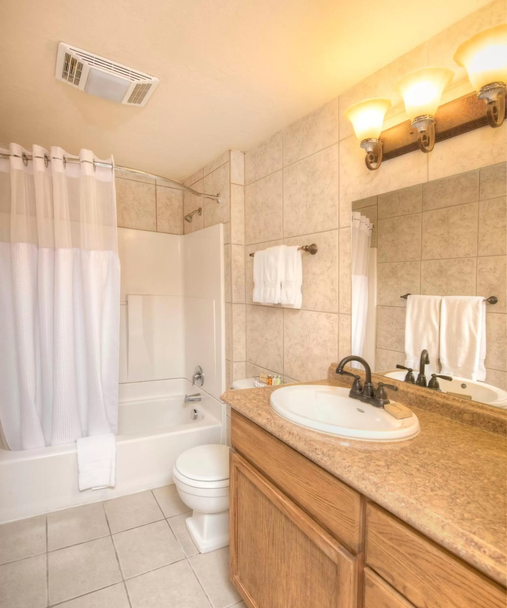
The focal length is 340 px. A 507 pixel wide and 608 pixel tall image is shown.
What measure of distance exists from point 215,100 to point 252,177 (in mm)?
609

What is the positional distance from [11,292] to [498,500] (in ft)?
7.47

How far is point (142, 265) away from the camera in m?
2.90

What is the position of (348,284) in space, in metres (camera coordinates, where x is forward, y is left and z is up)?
(1.59, -0.45, 0.09)

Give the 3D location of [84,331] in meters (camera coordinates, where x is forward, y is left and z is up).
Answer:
(2.04, 1.02, -0.16)

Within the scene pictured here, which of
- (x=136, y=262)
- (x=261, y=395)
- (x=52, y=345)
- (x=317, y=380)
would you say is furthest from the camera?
(x=136, y=262)

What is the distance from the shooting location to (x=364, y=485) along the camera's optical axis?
0.75 metres

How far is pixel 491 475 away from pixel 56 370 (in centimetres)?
207

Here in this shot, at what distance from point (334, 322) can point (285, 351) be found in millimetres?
440

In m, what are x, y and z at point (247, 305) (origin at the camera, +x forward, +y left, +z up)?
(2.37, 0.04, -0.01)

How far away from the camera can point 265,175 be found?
2.15 m

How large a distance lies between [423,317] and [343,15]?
1.11 metres

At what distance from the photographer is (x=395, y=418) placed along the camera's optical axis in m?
1.08

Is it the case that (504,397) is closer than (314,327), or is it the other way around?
(504,397)

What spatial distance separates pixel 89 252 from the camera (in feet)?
6.53

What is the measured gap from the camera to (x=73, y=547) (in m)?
1.69

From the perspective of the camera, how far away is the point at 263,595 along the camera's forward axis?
46.0 inches

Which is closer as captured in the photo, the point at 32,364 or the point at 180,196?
the point at 32,364

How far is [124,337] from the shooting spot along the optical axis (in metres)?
2.84

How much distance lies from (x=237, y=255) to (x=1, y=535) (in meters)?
2.03

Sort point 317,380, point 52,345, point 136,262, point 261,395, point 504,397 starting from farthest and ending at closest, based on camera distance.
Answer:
point 136,262 > point 52,345 > point 317,380 > point 261,395 > point 504,397

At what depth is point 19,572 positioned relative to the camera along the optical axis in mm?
1535

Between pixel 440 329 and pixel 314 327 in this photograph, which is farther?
pixel 314 327
